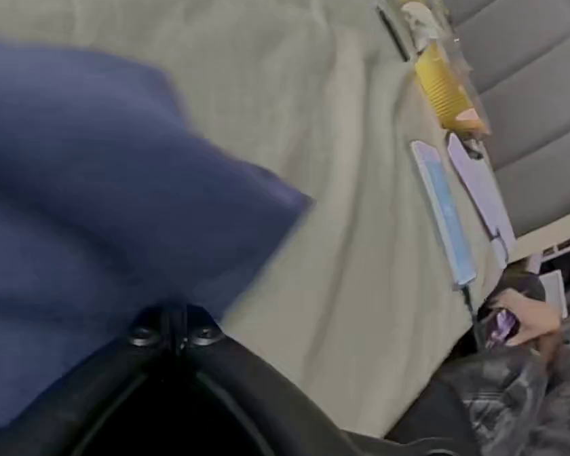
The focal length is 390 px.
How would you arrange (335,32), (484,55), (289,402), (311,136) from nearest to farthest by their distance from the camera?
(289,402)
(311,136)
(335,32)
(484,55)

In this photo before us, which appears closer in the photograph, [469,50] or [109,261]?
[109,261]

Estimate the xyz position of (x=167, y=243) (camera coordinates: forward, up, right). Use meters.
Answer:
(0.116, -0.005, -0.035)

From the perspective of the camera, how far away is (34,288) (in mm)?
89

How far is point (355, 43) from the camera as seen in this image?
37.2 centimetres

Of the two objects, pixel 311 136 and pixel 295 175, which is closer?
pixel 295 175

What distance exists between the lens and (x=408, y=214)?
318mm

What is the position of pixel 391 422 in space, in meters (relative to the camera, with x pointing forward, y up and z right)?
(0.230, -0.124, 0.074)

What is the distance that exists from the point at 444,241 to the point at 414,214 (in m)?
0.059

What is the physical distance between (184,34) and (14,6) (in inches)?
3.48

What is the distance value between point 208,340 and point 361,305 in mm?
143

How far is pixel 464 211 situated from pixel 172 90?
43.8 cm

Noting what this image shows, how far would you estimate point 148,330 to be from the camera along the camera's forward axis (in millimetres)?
100

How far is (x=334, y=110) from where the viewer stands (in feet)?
0.891

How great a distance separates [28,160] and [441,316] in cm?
32.2

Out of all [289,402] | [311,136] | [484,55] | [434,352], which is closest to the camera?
[289,402]

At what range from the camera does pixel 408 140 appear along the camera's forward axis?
0.382 metres

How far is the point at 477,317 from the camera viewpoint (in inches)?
15.40

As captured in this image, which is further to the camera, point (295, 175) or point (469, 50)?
point (469, 50)

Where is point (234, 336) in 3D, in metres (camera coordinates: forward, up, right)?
(0.147, -0.042, -0.018)

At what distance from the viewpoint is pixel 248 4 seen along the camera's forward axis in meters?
0.233

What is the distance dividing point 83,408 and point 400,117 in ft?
1.283

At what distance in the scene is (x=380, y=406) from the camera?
0.222 metres
